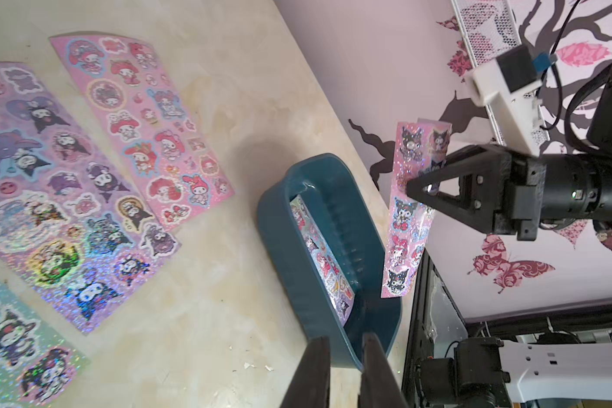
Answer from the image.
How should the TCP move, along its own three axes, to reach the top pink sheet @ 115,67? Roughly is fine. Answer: left 20 cm / up 6 cm / forward 22 cm
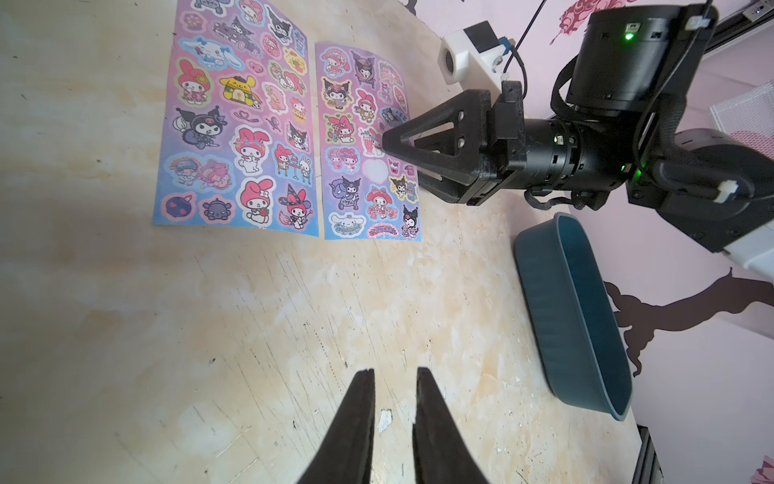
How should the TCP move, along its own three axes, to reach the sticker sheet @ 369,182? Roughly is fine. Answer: left 2 cm / up 2 cm / forward 16 cm
